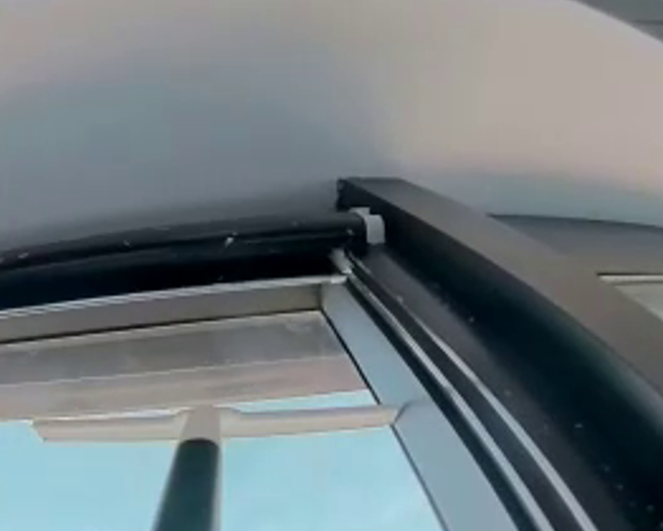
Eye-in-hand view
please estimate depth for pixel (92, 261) Roughly 24.8 cm
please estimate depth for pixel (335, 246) Roughly 31.6 cm
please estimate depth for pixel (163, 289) Roughly 27.1 cm
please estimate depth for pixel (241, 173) Roughly 38.9 cm
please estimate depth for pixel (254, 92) Roughly 36.8 cm
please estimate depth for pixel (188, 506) Roughly 9.6 cm
